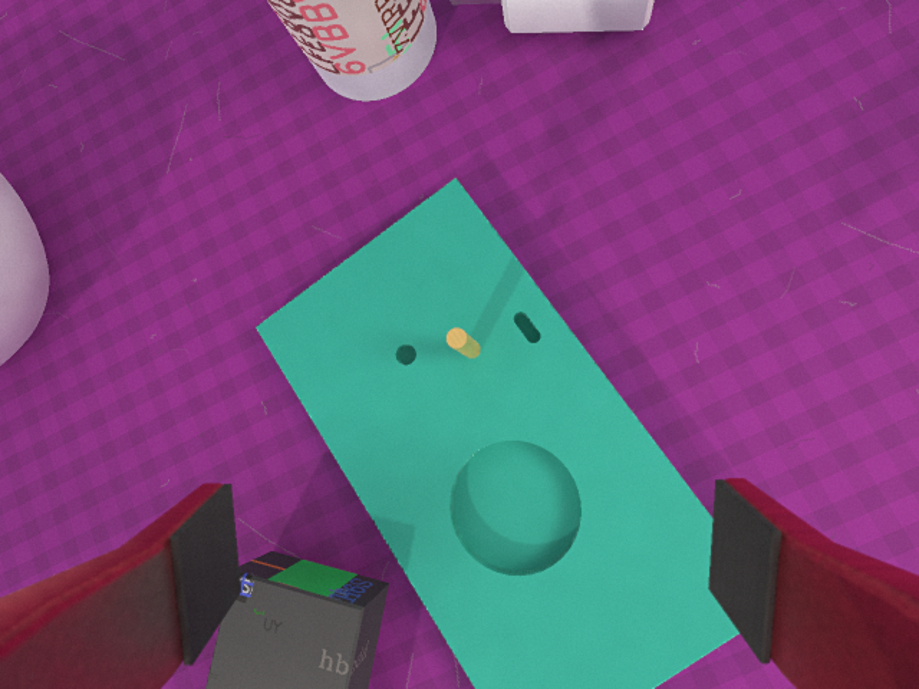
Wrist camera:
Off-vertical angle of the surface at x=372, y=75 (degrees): 1
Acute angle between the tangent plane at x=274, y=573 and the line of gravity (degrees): 1
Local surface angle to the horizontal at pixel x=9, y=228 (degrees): 77
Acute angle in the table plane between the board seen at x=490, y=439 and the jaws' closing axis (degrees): 56
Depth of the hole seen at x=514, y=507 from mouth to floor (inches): 0.2
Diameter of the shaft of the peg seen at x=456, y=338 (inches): 0.2
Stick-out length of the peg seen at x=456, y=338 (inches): 1.0
